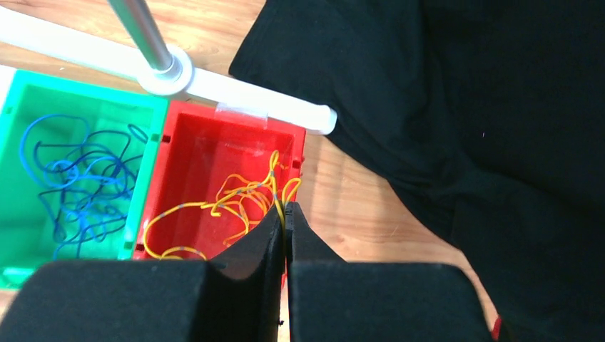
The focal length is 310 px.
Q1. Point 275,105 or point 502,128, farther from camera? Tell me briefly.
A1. Point 275,105 is the more distant one.

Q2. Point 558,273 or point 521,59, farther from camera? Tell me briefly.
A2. Point 521,59 is the more distant one.

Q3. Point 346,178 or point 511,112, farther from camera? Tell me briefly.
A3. Point 346,178 is the more distant one.

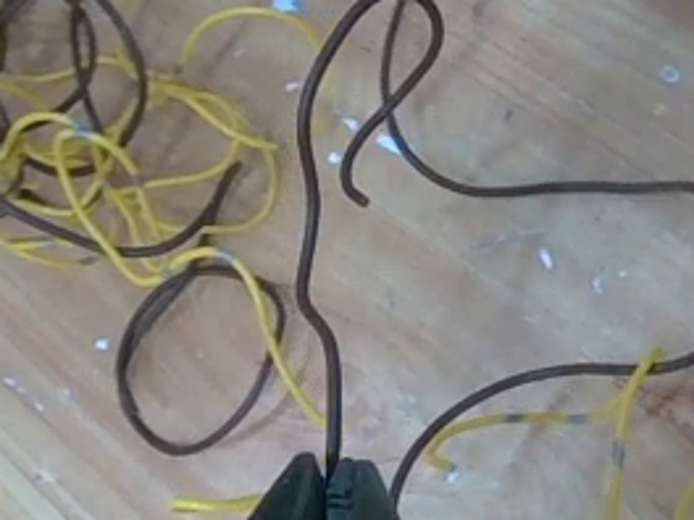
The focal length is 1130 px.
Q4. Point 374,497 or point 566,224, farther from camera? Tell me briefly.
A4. Point 566,224 is the more distant one.

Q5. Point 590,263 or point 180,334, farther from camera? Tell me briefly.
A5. Point 180,334 is the more distant one.

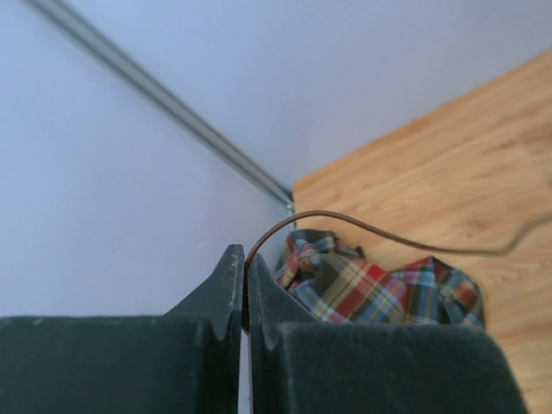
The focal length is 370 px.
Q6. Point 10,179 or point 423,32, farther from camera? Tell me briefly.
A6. Point 423,32 is the more distant one.

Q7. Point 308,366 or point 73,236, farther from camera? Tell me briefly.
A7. Point 73,236 is the more distant one.

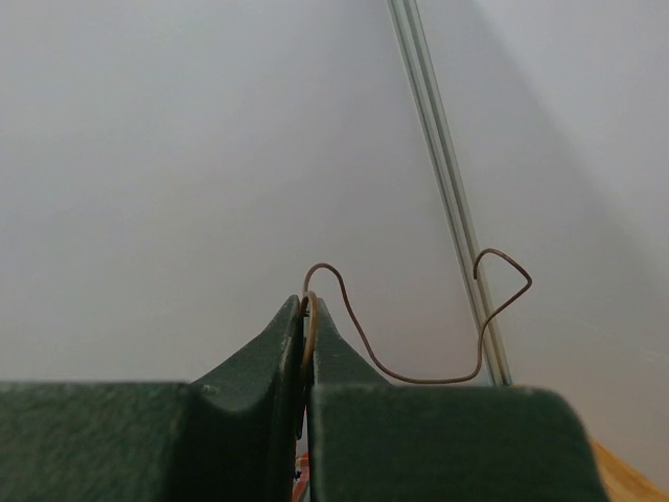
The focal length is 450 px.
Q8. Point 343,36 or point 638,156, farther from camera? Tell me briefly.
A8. Point 343,36 is the more distant one.

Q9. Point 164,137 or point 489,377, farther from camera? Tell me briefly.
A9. Point 489,377 is the more distant one.

